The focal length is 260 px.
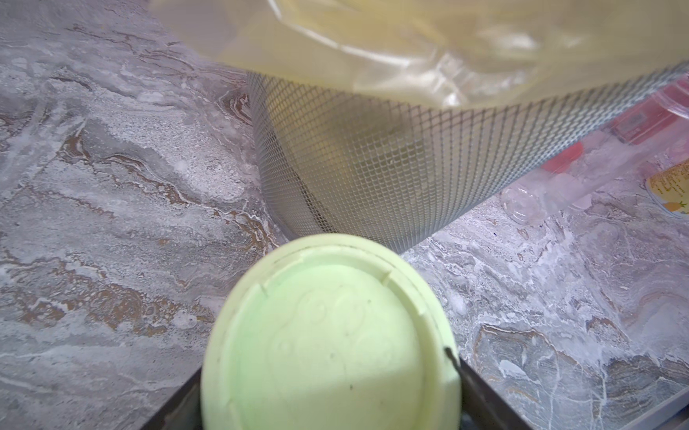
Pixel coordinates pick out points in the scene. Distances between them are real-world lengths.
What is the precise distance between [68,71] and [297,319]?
0.373 metres

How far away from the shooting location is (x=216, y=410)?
67 mm

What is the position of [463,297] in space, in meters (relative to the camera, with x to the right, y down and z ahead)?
(0.119, 0.078, 0.272)

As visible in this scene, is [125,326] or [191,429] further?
[125,326]

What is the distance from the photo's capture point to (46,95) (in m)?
0.247

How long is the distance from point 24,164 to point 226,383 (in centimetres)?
29.4

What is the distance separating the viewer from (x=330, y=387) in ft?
0.238

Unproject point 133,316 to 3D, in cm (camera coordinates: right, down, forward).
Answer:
(-15.7, 7.1, 19.0)

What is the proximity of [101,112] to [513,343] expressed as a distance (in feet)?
1.512

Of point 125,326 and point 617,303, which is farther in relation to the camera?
point 617,303

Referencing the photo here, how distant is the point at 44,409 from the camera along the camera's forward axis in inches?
6.14

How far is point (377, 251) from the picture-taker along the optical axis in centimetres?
9.0

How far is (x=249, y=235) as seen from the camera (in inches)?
9.48

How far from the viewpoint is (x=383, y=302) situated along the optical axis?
0.085 m

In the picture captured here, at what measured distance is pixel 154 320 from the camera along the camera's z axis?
19.2cm

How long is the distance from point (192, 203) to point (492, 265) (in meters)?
0.317

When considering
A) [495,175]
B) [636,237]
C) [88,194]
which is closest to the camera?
[495,175]

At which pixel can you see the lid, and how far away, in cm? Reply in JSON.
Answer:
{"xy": [327, 354], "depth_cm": 7.6}
